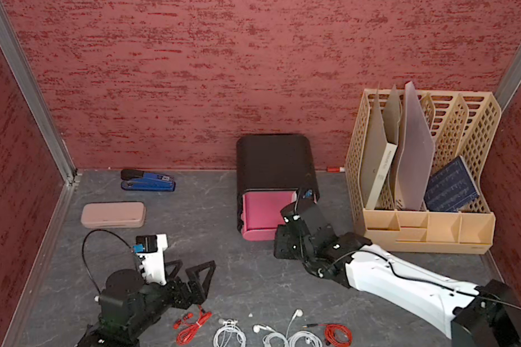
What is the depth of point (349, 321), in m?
0.940
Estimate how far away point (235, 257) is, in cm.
104.3
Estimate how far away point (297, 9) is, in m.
0.887
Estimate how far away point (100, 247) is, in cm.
106.0
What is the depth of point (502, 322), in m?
0.516
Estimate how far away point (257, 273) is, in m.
1.017
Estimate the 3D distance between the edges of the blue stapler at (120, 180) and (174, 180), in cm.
15.6
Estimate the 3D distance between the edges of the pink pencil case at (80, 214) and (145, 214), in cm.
17.6
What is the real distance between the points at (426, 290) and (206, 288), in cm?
38.3
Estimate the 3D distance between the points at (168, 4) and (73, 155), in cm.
56.7
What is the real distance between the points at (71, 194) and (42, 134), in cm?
18.8
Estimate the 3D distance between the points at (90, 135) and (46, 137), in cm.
11.6
